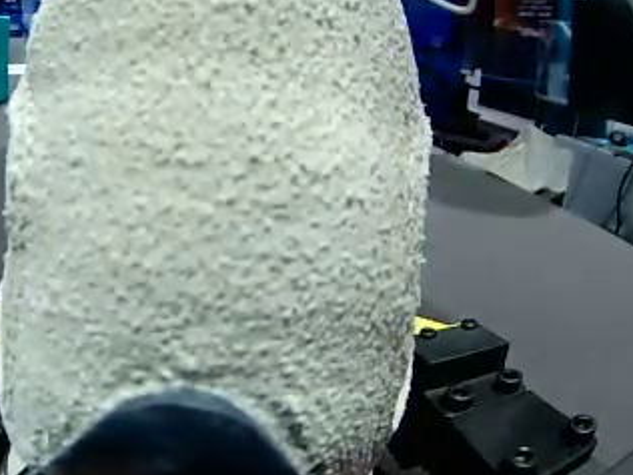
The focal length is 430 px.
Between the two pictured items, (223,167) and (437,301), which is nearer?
(223,167)

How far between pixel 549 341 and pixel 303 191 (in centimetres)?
17.4

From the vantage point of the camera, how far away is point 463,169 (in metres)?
0.446

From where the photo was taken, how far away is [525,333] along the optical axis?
0.178m

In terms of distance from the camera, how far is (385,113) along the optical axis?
0.059 metres

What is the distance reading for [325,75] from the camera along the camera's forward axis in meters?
0.054

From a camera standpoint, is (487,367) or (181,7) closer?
(181,7)

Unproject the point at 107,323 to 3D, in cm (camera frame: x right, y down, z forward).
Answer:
(-2.4, 1.1, 4.6)

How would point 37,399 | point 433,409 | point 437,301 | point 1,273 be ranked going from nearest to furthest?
point 37,399 → point 433,409 → point 1,273 → point 437,301

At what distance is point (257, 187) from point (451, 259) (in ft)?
0.693

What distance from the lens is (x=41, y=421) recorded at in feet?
0.148

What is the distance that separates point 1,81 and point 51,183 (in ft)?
2.156

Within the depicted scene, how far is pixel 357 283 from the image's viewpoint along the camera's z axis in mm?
57

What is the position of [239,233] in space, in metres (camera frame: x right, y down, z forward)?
(-0.009, 0.000, 0.050)

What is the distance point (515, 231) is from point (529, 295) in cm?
9.4

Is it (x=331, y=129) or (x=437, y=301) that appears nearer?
(x=331, y=129)

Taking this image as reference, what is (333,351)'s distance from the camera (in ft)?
0.183

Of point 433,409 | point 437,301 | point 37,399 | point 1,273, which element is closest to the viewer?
point 37,399

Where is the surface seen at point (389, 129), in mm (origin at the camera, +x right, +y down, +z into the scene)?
(11, -15, 60)

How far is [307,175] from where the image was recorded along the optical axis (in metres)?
0.053

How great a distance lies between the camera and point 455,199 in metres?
0.346

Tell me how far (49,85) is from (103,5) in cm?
1.3

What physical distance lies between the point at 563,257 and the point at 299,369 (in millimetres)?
267
